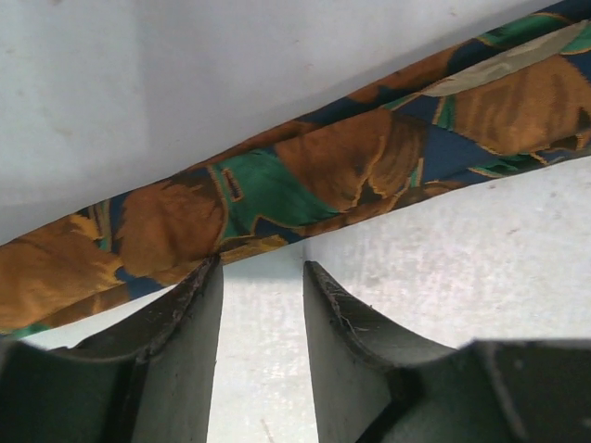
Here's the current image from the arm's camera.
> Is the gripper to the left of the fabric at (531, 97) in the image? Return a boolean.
True
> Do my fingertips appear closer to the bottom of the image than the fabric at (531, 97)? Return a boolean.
True
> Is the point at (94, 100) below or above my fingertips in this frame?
Above
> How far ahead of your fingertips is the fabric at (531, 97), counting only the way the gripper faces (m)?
0.018
